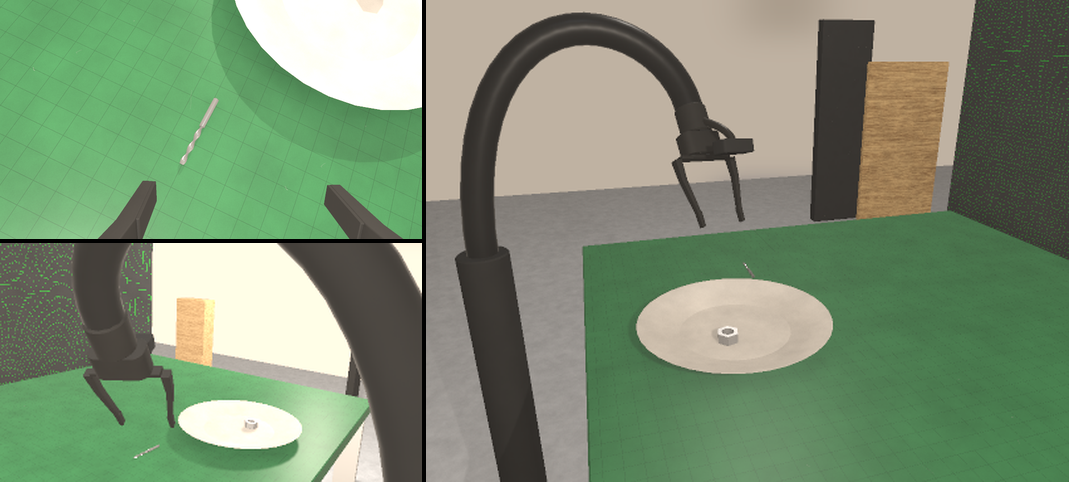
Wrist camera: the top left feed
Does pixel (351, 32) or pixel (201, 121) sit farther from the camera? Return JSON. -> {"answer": "pixel (351, 32)"}
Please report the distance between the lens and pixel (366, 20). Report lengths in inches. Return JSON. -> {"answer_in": 9.7}
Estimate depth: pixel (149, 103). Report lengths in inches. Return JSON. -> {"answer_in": 8.1}
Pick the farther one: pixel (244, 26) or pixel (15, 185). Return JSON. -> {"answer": "pixel (244, 26)"}
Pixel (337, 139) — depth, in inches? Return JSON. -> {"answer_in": 8.4}
